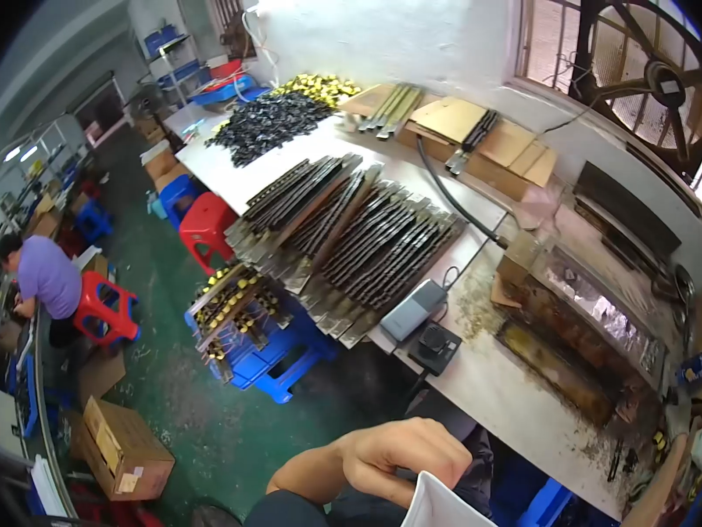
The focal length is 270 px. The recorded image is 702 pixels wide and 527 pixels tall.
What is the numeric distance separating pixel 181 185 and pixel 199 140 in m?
0.490

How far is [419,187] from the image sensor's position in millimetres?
686

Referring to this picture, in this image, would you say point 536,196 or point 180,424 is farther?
point 180,424

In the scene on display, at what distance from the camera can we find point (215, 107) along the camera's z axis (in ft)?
4.699

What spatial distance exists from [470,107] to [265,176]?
27.81 inches

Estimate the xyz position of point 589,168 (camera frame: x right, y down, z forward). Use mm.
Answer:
(717, -298, 540)

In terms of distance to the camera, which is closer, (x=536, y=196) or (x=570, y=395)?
(x=570, y=395)

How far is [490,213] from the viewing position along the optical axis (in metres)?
0.624

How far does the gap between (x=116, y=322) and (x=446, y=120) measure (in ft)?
7.179

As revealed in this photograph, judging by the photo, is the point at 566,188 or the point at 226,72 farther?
the point at 226,72

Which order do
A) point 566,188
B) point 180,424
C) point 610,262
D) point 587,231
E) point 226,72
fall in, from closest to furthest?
point 610,262 < point 587,231 < point 566,188 < point 180,424 < point 226,72

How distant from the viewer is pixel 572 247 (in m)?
0.527

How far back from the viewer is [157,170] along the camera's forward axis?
74.54 inches

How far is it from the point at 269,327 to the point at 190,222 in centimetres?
80.3

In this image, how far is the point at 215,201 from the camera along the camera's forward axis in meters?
1.268

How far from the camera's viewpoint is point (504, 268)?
18.02 inches

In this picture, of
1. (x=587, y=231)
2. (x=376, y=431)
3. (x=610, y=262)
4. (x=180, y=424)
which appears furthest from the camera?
(x=180, y=424)

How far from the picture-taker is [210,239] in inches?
48.74

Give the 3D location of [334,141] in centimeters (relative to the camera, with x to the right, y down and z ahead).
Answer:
(-5.6, -41.8, 86.3)

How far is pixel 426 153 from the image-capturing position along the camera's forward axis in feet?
2.295

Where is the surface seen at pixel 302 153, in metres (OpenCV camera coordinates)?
(-0.161, -0.364, 0.833)

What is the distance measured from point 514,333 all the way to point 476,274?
15.0 centimetres

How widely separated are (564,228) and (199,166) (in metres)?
1.407
